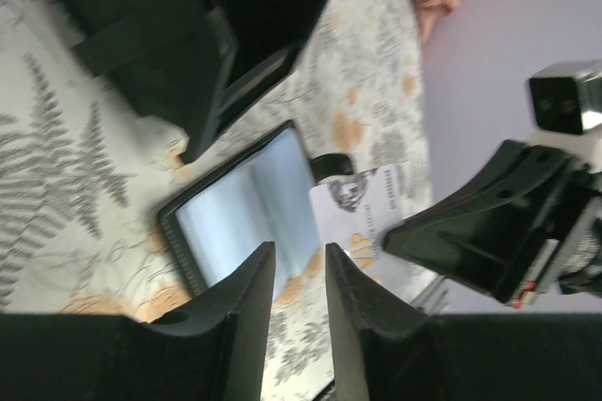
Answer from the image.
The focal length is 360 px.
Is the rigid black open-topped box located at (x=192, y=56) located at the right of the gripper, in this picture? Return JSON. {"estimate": false}
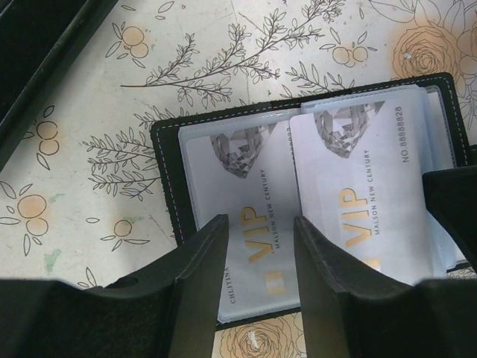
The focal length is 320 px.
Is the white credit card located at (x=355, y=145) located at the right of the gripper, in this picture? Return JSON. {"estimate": true}
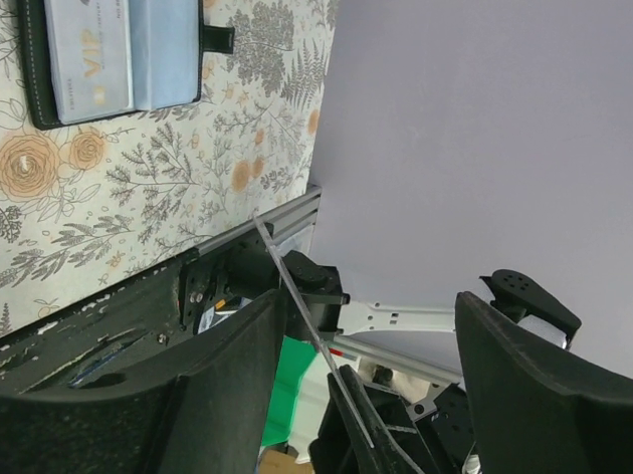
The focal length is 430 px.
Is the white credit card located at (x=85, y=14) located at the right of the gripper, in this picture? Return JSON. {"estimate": false}
